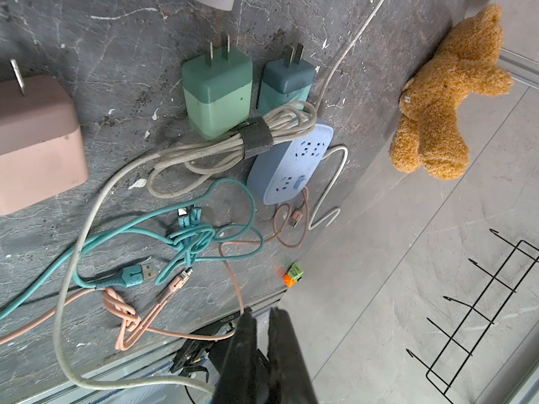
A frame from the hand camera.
Q1. How far laterally do the gripper fingers have to travel to be aligned with the green adapter located at 216,76?
Options: 2.9 cm left | 2.9 cm right
A1. 2.9 cm left

Q2. How much left-right adjustment before the fingers are lined up with the pale blue power strip located at 285,166?
Options: 2.1 cm left | 2.1 cm right
A2. 2.1 cm right

Q3. In the wrist image, what vertical offset does the green adapter located at 216,76 have from the end effector's pointing axis?
Options: 4.8 cm up | 4.8 cm down
A3. 4.8 cm up

